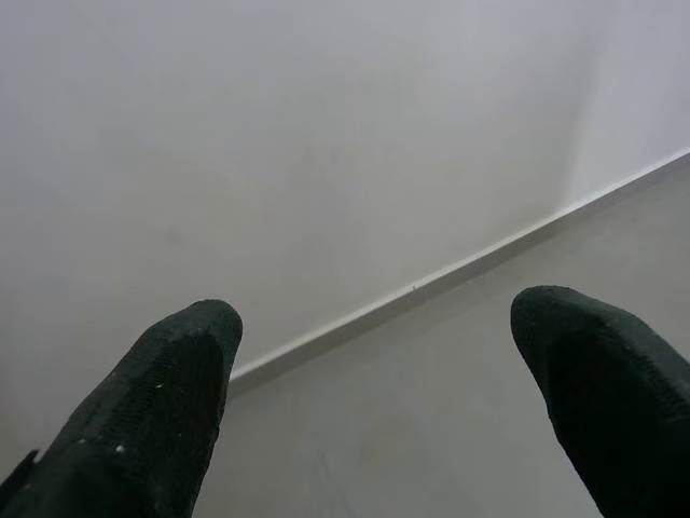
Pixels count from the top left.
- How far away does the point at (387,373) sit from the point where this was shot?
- I'd say 88.8 centimeters.
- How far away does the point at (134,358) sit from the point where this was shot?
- I'd say 7.3 centimeters.
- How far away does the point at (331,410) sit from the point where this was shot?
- I'd say 84.4 centimeters.
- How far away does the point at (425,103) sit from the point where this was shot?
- I'd say 74.6 centimeters.
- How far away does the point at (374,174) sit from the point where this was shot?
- I'd say 77.4 centimeters.
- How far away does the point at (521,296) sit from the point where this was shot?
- I'd say 10.3 centimeters.
